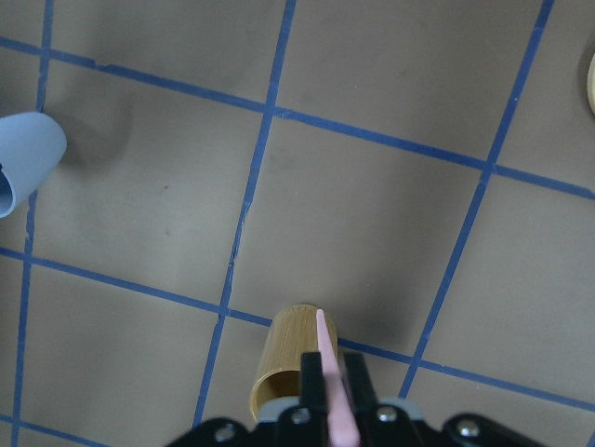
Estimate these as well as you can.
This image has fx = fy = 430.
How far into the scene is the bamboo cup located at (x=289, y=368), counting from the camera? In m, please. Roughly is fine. 0.38
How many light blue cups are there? Just one
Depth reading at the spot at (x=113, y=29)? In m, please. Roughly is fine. 0.44
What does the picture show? A gripper reaches over a grey tiled surface with blue lines, where a light blue cup and a tan cup lie, and a pale object is partly visible at the right edge.
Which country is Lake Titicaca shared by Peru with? Bolivia
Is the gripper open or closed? The gripper looks closed, with its fingers close together around a narrow pink strip.
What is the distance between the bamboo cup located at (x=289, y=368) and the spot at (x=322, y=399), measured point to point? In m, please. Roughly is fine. 0.27
